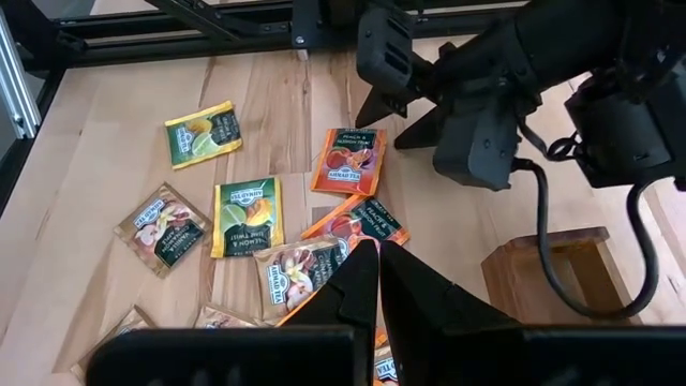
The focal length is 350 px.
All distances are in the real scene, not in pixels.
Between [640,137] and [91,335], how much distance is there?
16.36 inches

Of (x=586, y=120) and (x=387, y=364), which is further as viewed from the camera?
(x=387, y=364)

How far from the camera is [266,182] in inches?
13.43

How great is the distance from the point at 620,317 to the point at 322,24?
40.1 cm

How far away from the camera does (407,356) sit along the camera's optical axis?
7.3cm

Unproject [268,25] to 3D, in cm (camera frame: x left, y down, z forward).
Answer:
(9.8, -20.4, 41.9)

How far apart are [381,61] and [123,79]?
0.363 meters

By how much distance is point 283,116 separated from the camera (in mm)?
385

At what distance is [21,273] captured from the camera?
1.035 ft

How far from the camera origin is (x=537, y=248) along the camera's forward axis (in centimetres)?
24.4

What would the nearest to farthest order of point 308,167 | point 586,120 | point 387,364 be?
1. point 586,120
2. point 387,364
3. point 308,167

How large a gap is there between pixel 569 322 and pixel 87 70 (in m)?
0.590

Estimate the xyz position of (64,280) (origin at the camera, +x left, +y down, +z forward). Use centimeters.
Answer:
(25.9, 7.9, 31.1)

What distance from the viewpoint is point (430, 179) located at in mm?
340

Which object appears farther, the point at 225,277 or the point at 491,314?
the point at 225,277

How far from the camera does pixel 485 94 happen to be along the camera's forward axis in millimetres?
230

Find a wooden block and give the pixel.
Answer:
(520, 283)

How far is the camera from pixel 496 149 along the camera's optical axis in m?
0.234
